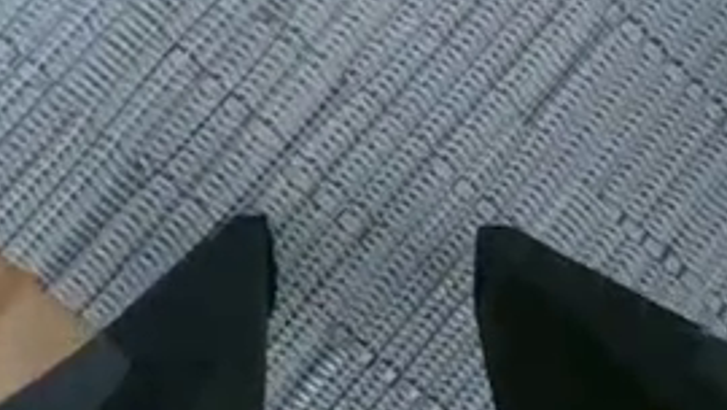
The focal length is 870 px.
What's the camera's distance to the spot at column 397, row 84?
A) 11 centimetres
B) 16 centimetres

A) 11 centimetres

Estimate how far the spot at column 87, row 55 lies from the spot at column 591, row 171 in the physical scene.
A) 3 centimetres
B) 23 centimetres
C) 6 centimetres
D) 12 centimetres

C) 6 centimetres

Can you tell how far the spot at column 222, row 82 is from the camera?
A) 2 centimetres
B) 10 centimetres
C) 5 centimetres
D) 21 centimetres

B) 10 centimetres

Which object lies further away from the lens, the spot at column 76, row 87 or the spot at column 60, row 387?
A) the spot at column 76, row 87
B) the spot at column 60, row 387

A) the spot at column 76, row 87

